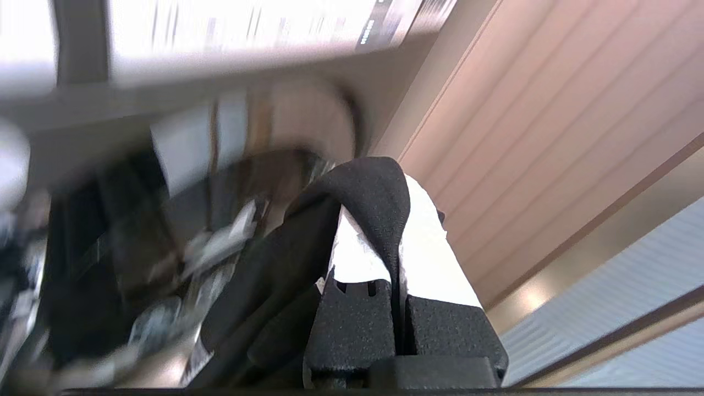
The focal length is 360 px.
Guess how far the spot at pixel x=71, y=237 is from the lens. Give it in mm. Format: JSON
=> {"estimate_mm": 221}
Could you estimate how far the spot at pixel x=260, y=163 is from the camera, in mm? Format: JSON
=> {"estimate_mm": 341}
Is the spot at pixel x=131, y=363 nearer the camera than the spot at pixel x=59, y=282 is? Format: JSON
=> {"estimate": false}
What's the camera depth reading for the spot at pixel x=162, y=282, in mm? Format: JSON
=> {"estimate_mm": 351}
For this image, determine the depth of the spot at pixel x=164, y=313. Give it in mm. Format: JSON
=> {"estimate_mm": 392}
Kindly provide the distance between the spot at pixel x=260, y=163 and the spot at pixel x=59, y=282. Give it in mm. Format: JSON
=> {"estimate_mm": 174}
Q: distance between the spot at pixel x=249, y=188 and the spot at pixel x=71, y=237, in mm? Format: JSON
=> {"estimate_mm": 161}
If you measured straight from the spot at pixel x=162, y=282 to the spot at pixel x=131, y=363 with a ruler, what would you get, in mm? Format: JSON
=> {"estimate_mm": 128}
